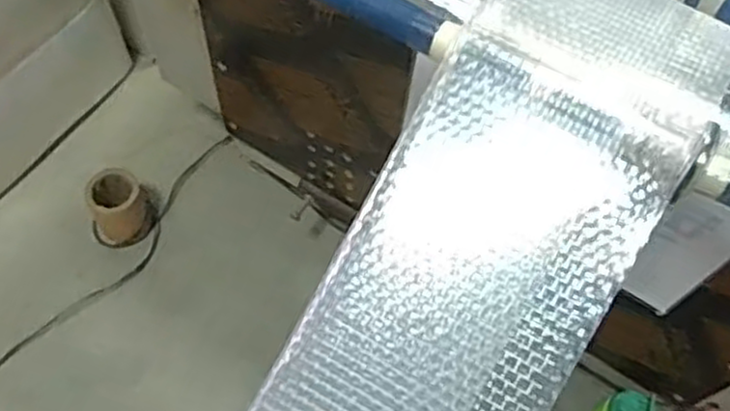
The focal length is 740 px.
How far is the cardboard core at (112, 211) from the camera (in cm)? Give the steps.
Endpoints: (116, 167), (116, 245)
True size ~ 15.3 cm
Size in pixels = 245 - 167 = 78 px
Distance = focal length * true size / size in pixels = 740 * 15.3 / 78 = 145.2 cm
